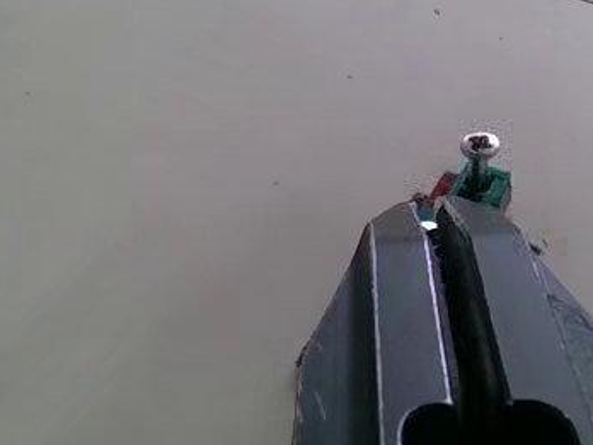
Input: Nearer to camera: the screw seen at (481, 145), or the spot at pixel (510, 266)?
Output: It looks like the spot at pixel (510, 266) is nearer.
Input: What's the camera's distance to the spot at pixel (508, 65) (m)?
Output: Maybe 0.138 metres.
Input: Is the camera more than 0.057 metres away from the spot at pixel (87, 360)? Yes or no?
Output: Yes
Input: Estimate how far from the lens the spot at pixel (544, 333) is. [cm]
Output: It's about 6.5 centimetres away.
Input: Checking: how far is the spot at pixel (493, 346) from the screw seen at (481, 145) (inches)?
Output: The distance is about 1.6 inches.
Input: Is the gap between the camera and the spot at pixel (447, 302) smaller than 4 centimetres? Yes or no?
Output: No
